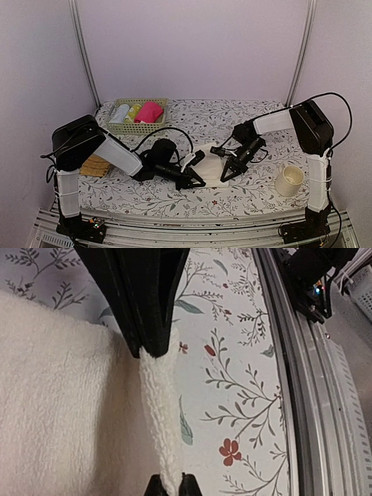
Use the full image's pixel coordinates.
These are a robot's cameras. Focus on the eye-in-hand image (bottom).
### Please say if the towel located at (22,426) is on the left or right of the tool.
left

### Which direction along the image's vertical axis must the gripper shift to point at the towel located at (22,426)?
up

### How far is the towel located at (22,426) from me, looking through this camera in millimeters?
100 millimeters

